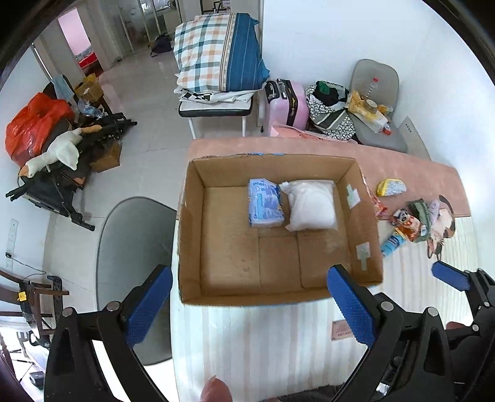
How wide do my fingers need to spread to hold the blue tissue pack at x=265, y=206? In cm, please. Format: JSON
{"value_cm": 6.4}

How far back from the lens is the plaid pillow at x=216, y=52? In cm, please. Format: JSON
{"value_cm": 72.8}

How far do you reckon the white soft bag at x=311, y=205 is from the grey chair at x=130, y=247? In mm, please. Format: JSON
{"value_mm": 347}

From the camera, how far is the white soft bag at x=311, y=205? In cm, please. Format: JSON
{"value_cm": 33.7}

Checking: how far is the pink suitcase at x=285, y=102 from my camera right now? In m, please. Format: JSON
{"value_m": 0.851}

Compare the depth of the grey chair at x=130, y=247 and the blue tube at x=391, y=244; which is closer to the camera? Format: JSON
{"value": "grey chair"}

